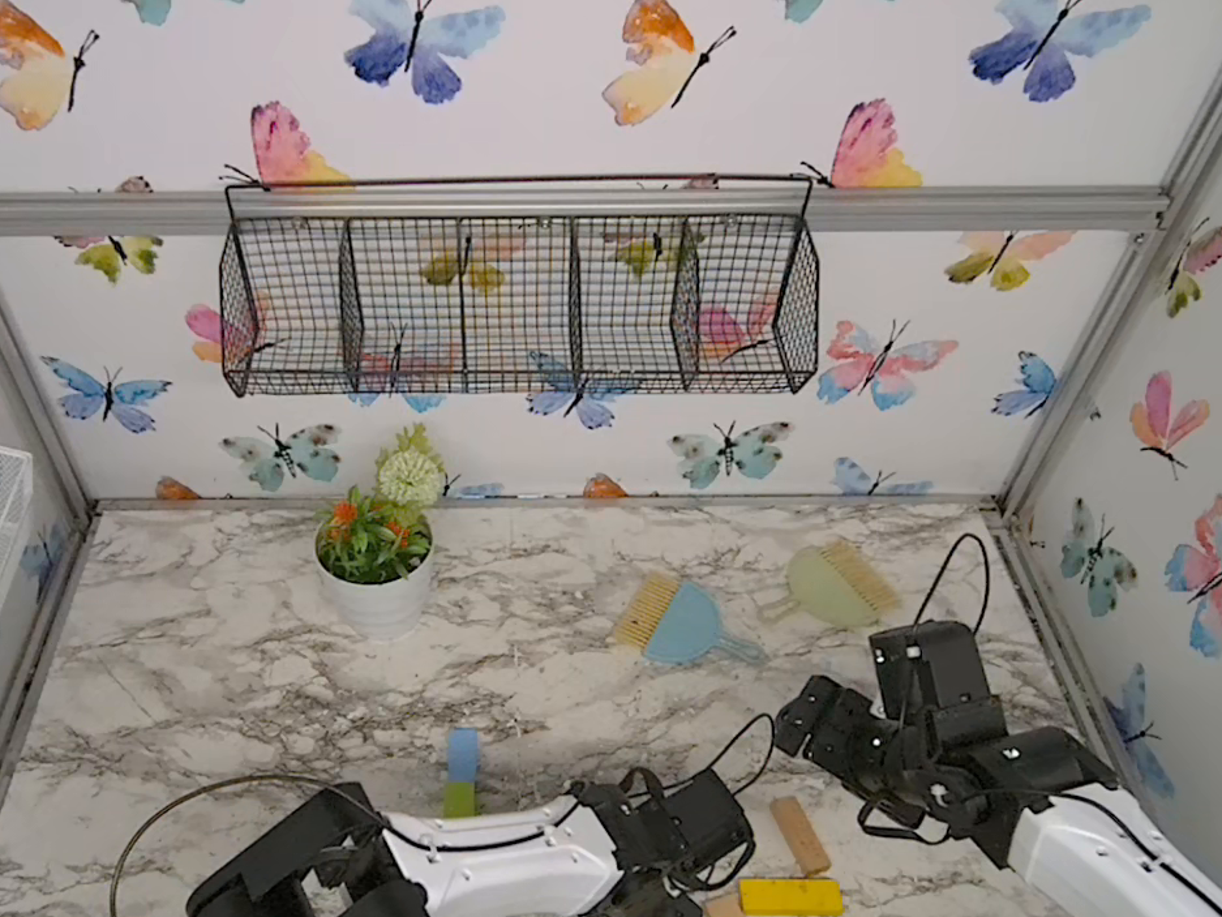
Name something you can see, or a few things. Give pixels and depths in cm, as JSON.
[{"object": "yellow block", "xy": [759, 894], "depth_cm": 90.8}, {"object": "potted plant white pot", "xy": [374, 549], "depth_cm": 97.6}]
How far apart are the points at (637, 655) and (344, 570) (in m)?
0.335
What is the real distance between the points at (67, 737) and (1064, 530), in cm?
115.4
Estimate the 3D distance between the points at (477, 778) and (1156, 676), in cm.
72.2
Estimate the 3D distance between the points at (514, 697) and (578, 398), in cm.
36.7
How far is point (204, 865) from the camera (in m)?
0.934
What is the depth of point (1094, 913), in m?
0.525
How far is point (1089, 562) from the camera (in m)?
1.132
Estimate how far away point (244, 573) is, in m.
1.169
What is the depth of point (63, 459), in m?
1.195
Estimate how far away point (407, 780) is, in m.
0.990
